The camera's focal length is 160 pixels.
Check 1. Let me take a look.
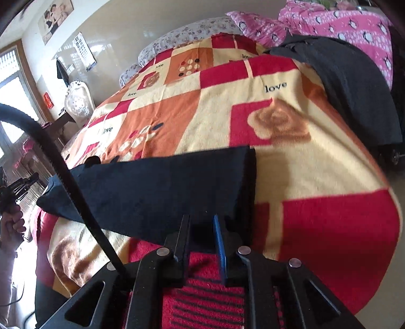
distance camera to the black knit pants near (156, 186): 167 mm
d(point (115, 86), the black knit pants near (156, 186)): 1782 mm
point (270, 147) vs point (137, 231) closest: point (137, 231)
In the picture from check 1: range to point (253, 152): 170 mm
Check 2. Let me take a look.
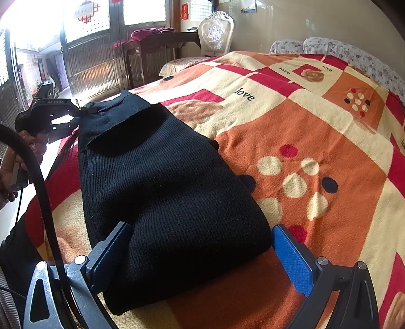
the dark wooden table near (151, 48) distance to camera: 1282 mm
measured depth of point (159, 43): 1290 mm
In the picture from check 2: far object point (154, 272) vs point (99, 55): point (99, 55)
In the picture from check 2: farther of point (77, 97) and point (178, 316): point (77, 97)
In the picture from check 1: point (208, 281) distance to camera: 99 mm
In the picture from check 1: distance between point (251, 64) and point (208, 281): 450 mm
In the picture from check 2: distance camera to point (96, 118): 256 mm
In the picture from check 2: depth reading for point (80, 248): 107 mm
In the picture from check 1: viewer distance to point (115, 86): 1442 mm
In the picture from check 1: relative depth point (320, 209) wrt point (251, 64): -253 mm
